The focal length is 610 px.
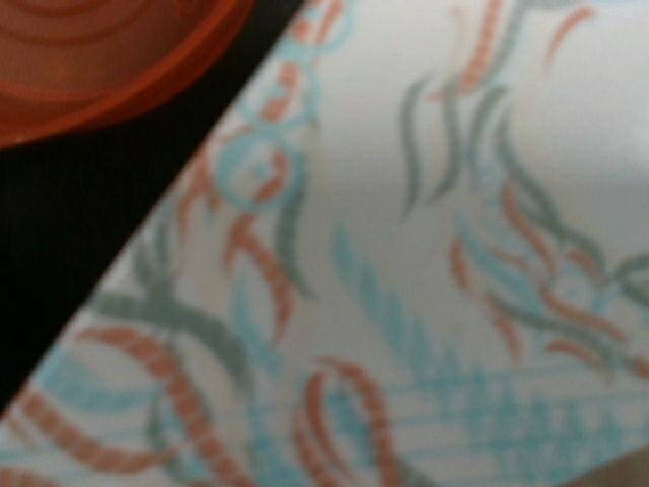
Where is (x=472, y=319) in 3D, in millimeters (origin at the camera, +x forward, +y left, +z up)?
(48, -11, -6)

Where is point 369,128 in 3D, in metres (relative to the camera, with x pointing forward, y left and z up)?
(0.048, -0.003, 0.009)

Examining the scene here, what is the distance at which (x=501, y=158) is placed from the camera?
0.05 m

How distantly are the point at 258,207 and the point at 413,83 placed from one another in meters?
0.01

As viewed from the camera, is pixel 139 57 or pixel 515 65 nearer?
pixel 515 65

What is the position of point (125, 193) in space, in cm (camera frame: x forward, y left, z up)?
(14.4, 4.7, 1.2)

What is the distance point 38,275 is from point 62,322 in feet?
0.04

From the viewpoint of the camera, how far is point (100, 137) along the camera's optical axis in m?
0.14

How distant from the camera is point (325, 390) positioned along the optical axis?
0.157 feet

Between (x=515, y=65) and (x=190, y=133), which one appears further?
(x=190, y=133)

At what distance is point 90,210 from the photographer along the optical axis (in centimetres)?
14.4

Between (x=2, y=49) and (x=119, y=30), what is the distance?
2.7cm

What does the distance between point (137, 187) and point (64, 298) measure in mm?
31

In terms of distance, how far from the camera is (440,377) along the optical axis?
0.05 m

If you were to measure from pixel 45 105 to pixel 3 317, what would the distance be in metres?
0.05

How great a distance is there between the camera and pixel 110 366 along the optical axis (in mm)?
49

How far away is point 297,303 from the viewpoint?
0.158ft

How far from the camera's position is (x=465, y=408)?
4.8 cm

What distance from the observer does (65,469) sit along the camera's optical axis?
0.159ft

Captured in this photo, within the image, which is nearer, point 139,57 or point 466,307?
point 466,307

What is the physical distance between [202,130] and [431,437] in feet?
0.36
